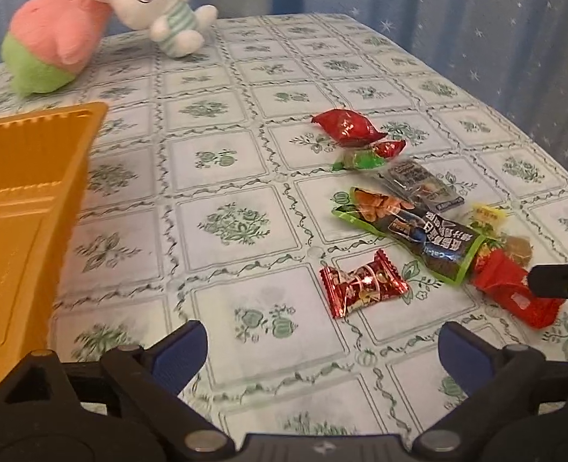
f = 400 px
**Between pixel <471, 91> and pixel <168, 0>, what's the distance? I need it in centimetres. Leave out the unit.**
75.2

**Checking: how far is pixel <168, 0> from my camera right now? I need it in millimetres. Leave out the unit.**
476

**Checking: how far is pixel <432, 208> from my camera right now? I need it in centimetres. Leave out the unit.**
29.3

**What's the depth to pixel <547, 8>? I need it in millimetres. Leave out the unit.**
760

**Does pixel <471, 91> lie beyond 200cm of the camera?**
no

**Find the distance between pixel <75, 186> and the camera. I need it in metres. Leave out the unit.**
0.269

